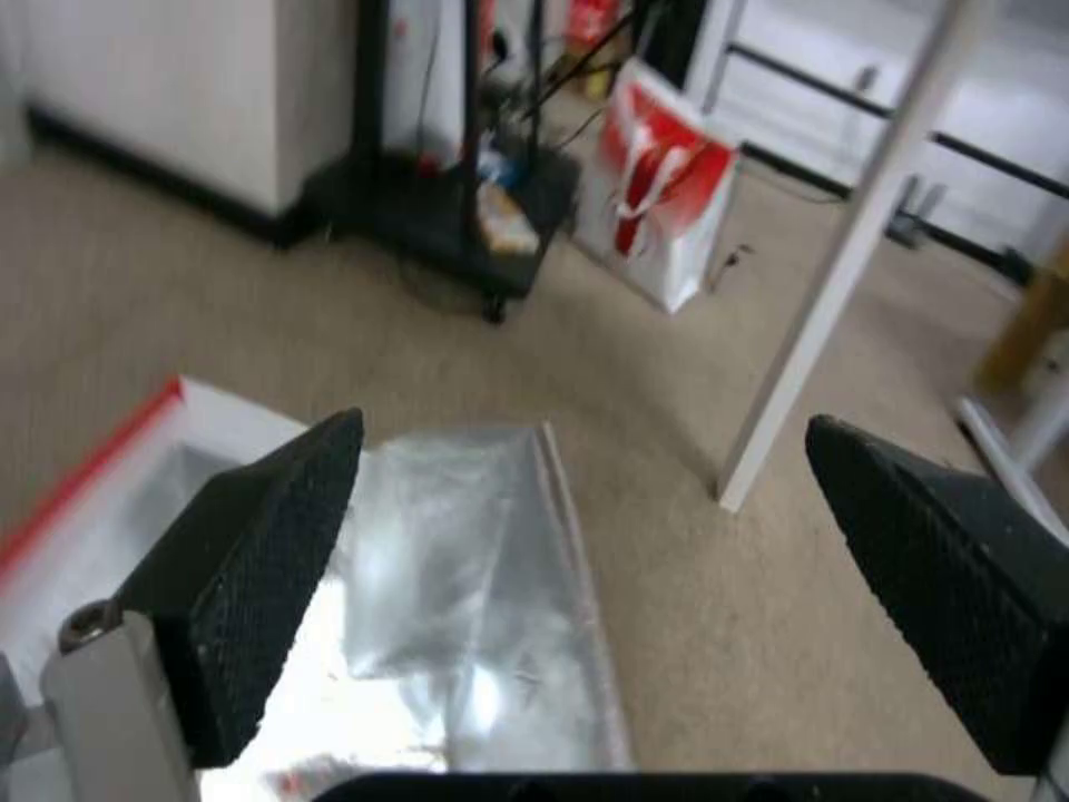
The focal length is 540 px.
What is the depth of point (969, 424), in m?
1.207
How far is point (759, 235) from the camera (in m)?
1.737
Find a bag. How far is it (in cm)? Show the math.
Location: (655, 187)
Opposite edges: (590, 163), (723, 212)
Size in the image = sqrt((723 - 590)^2 + (212 - 163)^2) = 142 px
Physical size ≈ 29.0 cm
Depth = focal length * physical size / size in the image = 540 * 29.0 / 142 = 110.3 cm
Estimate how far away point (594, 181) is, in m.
1.175
